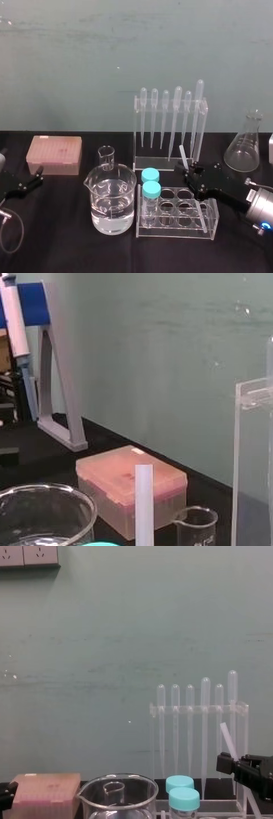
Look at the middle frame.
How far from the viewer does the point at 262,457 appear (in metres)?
0.311

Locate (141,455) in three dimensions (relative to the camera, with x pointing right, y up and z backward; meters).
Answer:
(0.005, -0.056, -0.524)

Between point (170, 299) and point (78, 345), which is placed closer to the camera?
point (170, 299)

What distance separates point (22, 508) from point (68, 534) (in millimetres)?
39

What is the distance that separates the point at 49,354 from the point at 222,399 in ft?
1.266

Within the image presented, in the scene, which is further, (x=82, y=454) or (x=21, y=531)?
(x=82, y=454)

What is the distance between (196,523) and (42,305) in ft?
1.409

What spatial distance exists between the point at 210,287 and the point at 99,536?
1.981 feet

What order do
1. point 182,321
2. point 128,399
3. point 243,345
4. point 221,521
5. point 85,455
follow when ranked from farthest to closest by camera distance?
1. point 128,399
2. point 182,321
3. point 243,345
4. point 85,455
5. point 221,521

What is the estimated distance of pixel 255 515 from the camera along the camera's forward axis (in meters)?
0.325

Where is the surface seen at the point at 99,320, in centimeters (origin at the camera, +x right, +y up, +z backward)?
(-11.4, 27.0, -128.9)

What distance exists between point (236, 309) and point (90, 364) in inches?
25.86

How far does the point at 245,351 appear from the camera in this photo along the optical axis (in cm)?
83.9

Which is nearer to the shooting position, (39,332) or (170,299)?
(39,332)

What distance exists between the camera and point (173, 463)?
0.620 meters

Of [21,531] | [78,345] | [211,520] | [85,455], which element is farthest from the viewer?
[78,345]

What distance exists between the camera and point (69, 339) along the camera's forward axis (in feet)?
4.887

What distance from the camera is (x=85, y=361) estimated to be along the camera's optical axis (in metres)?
1.425

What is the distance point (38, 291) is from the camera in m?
0.668

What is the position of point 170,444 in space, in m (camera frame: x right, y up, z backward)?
(0.087, -0.092, -1.115)

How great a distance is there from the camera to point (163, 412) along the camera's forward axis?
111.1 centimetres

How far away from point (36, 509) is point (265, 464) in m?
0.171

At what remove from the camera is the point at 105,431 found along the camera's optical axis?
0.765m
